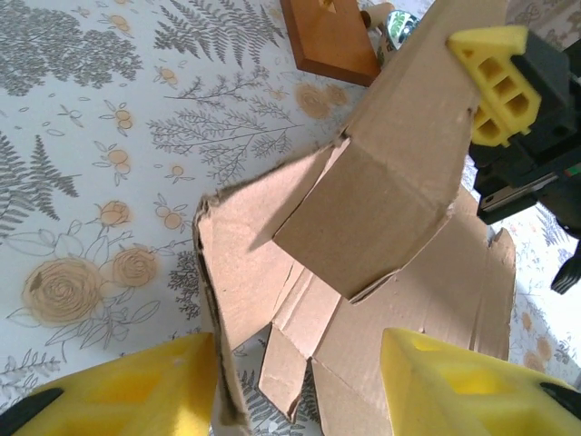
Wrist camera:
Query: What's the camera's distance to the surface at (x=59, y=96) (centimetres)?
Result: 25.1
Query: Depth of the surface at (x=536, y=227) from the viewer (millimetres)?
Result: 542
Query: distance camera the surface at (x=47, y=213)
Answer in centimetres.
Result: 22.0
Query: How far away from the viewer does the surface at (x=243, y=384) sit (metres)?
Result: 0.242
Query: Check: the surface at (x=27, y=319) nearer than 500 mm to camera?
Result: yes
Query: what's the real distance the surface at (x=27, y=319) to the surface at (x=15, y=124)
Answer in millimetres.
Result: 127
